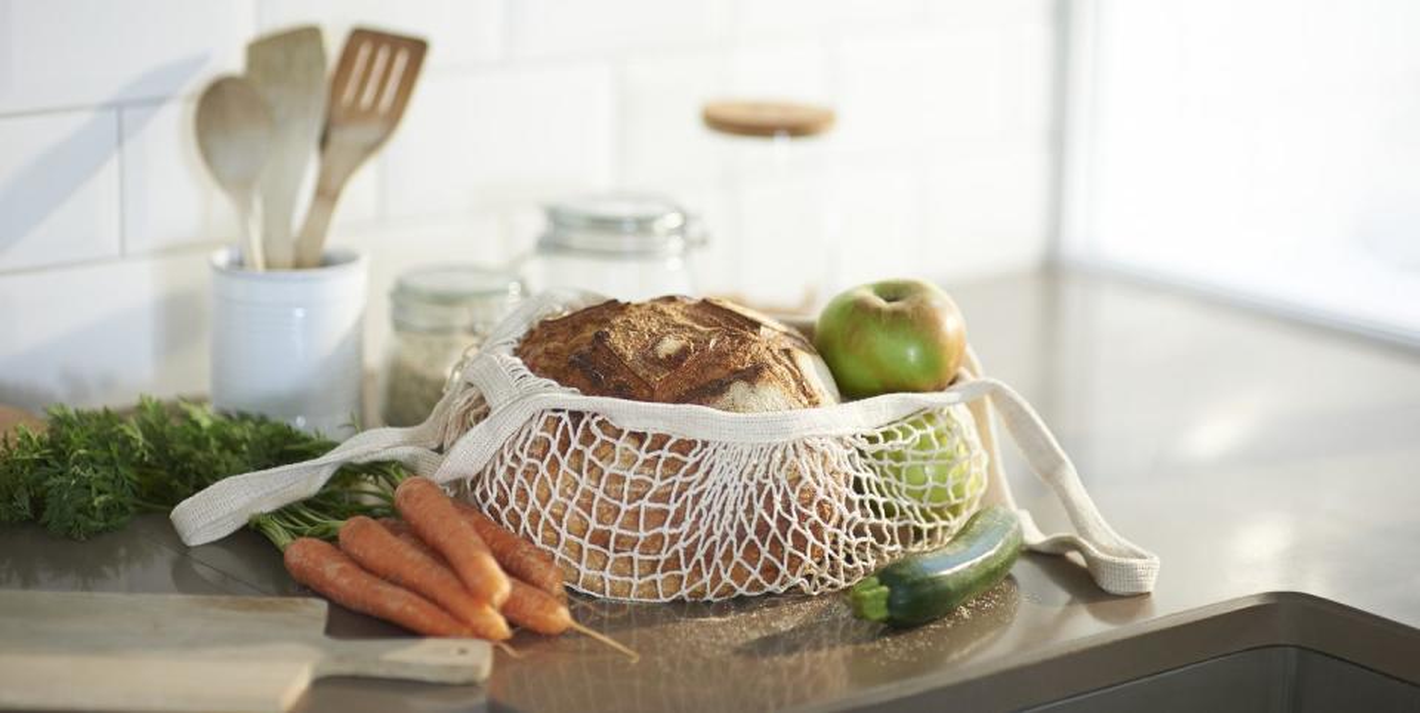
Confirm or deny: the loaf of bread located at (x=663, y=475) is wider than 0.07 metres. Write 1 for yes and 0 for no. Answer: 1
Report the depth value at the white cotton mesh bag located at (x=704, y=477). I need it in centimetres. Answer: It's about 151.9 centimetres away.
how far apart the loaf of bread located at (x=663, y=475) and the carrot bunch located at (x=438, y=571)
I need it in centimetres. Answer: 13.0 centimetres or so.
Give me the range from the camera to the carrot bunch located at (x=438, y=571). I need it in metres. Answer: 1.492 metres, roughly.
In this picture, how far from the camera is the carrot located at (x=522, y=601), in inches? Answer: Maybe 58.6 inches.
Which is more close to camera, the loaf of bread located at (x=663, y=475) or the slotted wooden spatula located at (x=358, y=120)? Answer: Closer: the loaf of bread
